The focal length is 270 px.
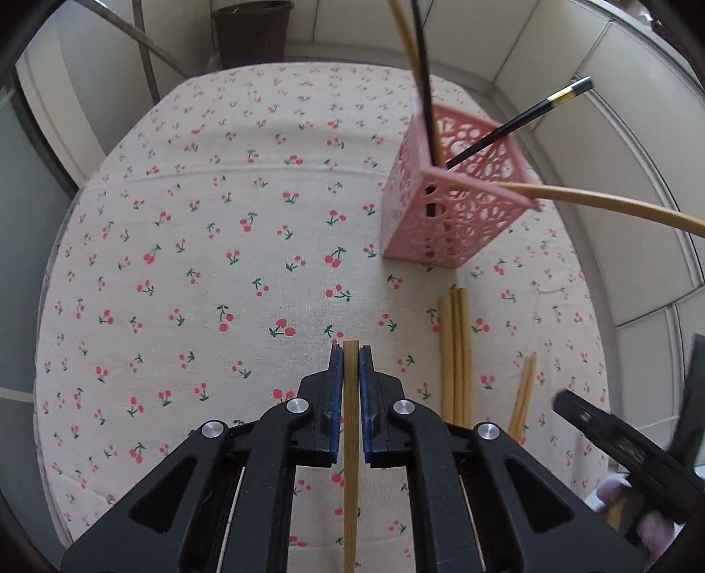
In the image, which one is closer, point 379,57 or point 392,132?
point 392,132

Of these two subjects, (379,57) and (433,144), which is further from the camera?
(379,57)

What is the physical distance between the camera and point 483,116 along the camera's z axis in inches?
12.61

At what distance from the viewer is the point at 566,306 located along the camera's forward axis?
0.227m

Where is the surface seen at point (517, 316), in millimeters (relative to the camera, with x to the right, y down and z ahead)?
(148, 25, 210)

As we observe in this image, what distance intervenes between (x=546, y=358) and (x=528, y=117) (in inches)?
8.07

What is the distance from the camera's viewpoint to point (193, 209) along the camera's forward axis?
19.5 cm

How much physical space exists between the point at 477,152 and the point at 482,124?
0.081 feet

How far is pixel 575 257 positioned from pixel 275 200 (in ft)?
1.159

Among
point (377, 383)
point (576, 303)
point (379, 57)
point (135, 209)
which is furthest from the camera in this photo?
point (379, 57)

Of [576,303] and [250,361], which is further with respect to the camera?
[576,303]

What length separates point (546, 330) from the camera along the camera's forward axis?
0.211 metres

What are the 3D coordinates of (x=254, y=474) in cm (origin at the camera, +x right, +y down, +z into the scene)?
(-2.2, 4.2, 4.8)

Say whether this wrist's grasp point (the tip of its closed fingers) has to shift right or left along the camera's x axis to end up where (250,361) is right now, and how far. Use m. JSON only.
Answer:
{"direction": "left", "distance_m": 0.066}

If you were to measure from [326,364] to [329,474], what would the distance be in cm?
7.6

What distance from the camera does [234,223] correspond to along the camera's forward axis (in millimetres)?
197

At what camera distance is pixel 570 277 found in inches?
9.60

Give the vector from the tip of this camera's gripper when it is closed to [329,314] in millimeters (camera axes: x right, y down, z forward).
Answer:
(-15, -17, 54)

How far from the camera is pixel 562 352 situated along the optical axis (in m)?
0.206

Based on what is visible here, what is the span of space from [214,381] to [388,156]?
24.7 centimetres

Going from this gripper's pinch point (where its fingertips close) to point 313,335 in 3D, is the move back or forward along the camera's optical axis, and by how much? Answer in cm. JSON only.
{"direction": "forward", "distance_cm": 4.7}

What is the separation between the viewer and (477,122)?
0.145 m

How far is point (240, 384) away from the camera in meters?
0.157

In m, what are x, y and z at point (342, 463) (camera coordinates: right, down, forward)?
(-0.006, 0.113, 0.149)

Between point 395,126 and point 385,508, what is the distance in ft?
1.163

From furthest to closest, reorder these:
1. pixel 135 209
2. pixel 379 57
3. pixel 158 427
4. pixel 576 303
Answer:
pixel 379 57 > pixel 576 303 > pixel 135 209 > pixel 158 427

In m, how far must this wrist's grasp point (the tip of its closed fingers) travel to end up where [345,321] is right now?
0.055
